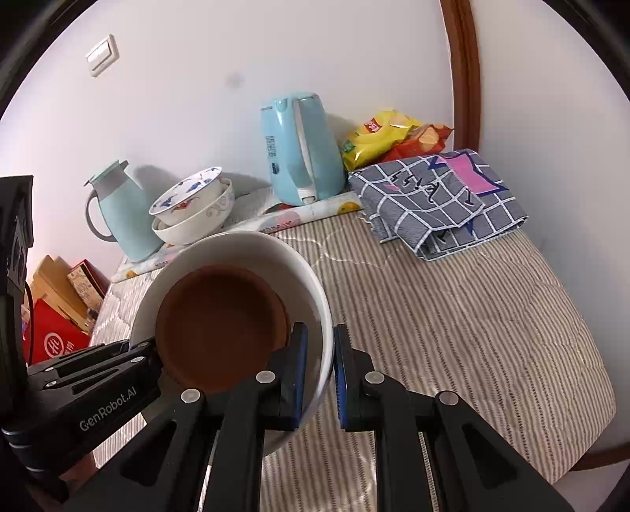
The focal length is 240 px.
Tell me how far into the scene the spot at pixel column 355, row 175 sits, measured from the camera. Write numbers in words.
three hundred sixty-eight millimetres

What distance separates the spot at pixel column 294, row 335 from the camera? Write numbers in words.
one hundred six millimetres

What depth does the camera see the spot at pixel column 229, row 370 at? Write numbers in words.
one hundred fifteen millimetres

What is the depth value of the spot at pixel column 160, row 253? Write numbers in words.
four hundred forty-eight millimetres

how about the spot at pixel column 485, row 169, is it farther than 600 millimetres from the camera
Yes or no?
no

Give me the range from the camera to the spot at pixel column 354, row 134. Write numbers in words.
four hundred fifty-nine millimetres

